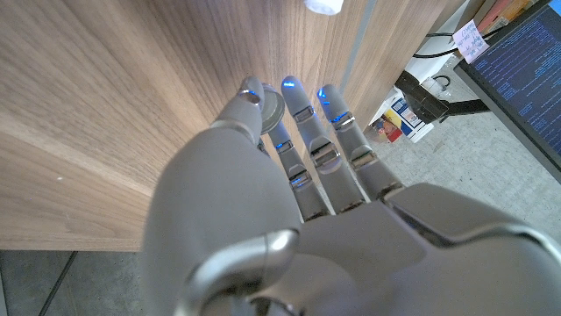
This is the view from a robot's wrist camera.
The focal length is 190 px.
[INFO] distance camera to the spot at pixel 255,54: 195 millimetres
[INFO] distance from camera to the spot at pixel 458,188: 1049 millimetres
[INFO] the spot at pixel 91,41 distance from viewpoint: 116 millimetres
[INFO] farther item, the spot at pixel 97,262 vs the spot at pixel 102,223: the spot at pixel 97,262
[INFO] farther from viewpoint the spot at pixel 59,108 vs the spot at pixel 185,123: the spot at pixel 185,123
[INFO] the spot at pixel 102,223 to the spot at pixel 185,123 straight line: 161 millimetres
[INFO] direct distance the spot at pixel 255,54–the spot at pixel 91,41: 123 millimetres
